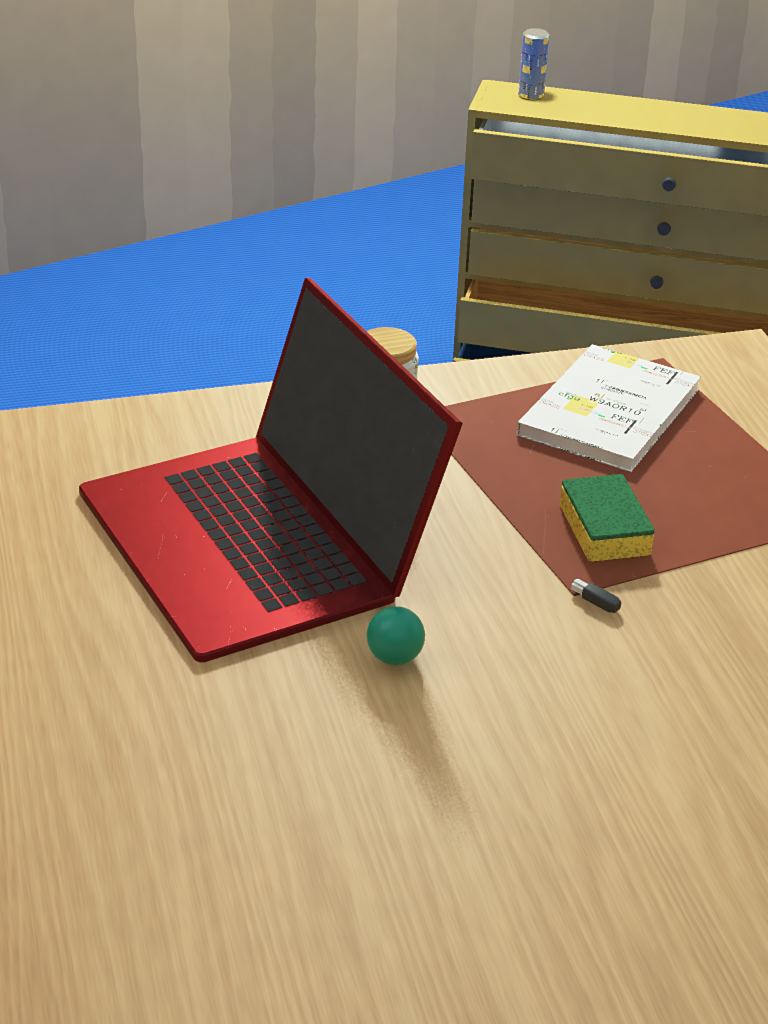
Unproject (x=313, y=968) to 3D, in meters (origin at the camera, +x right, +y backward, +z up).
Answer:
(-0.056, -1.427, -0.364)

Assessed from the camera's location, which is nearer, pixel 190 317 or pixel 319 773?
pixel 319 773

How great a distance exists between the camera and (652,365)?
217.6cm

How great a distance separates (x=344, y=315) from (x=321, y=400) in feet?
0.319

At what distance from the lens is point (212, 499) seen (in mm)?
1929

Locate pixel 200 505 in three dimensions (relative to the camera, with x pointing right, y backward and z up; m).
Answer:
(-0.197, -1.919, 0.007)

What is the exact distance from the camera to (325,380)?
1913mm

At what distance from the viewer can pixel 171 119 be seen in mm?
4273

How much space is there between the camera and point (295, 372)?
1.964 meters

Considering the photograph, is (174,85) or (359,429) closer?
(359,429)

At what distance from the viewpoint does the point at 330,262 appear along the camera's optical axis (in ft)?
14.261

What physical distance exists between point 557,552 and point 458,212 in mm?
2823

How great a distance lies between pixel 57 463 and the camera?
1999mm

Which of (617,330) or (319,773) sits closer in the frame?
(319,773)

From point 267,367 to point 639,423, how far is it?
1.958 metres

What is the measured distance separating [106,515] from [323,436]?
0.246 meters

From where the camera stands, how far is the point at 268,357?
3969 millimetres
